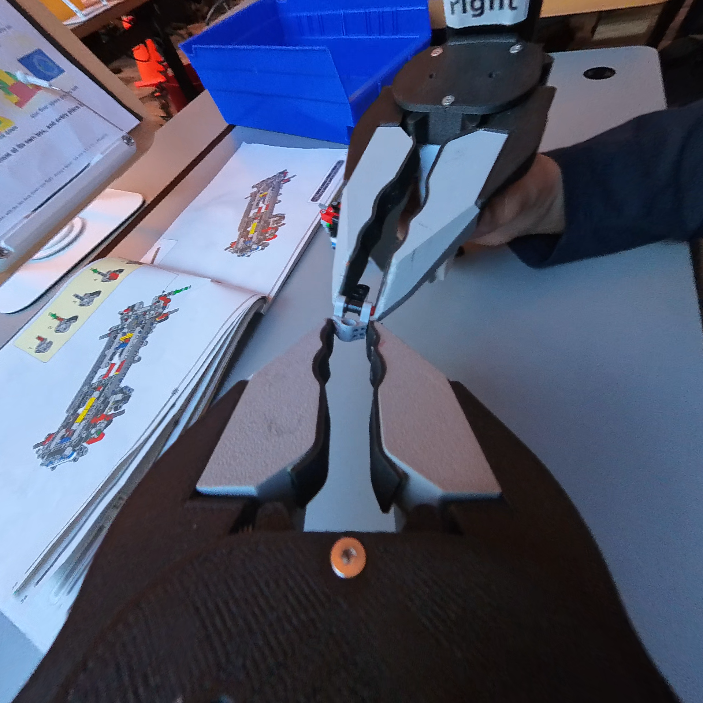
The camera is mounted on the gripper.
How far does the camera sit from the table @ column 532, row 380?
20.3 cm

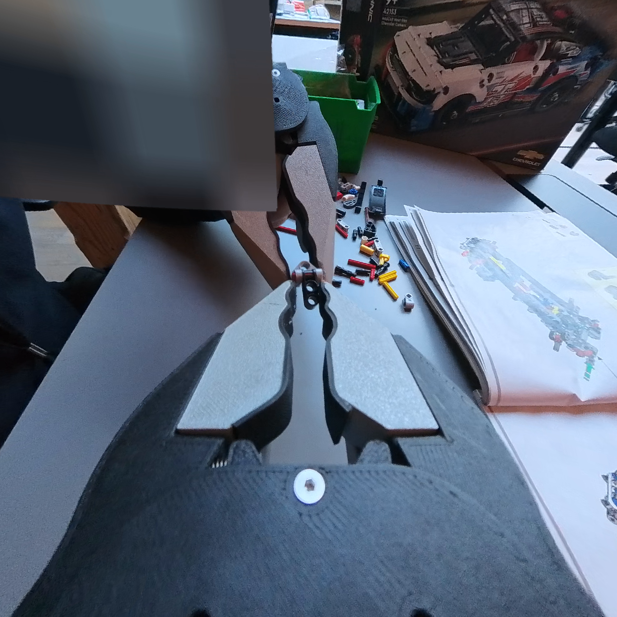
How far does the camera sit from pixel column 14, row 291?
22.8 cm

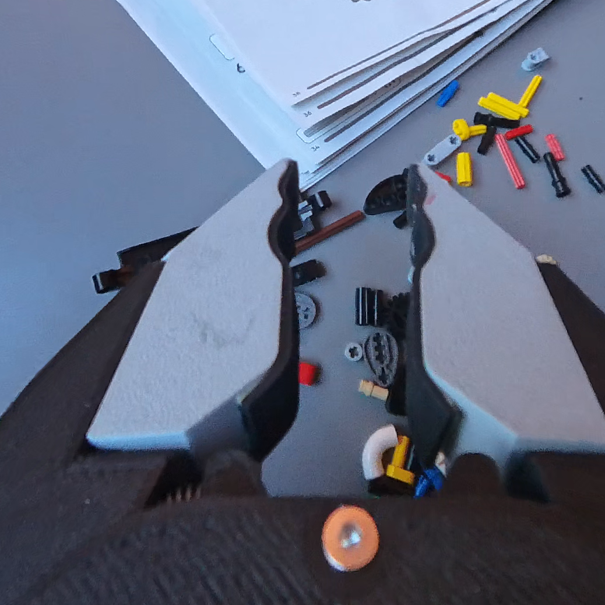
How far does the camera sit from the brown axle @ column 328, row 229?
21.6 cm

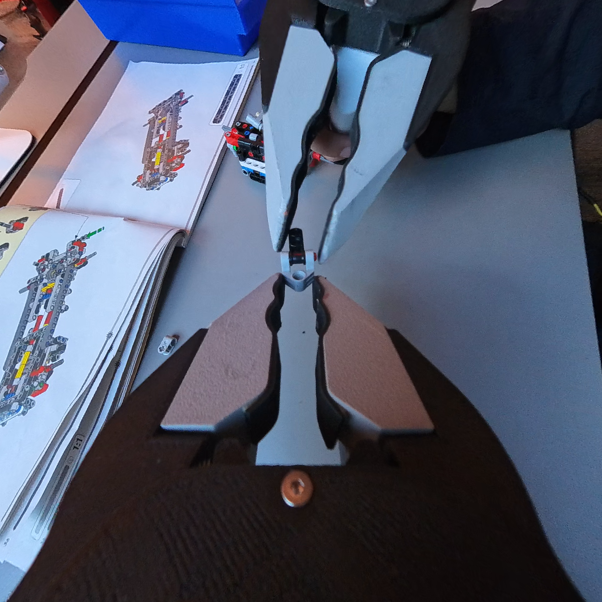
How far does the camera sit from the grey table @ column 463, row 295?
19.8 cm

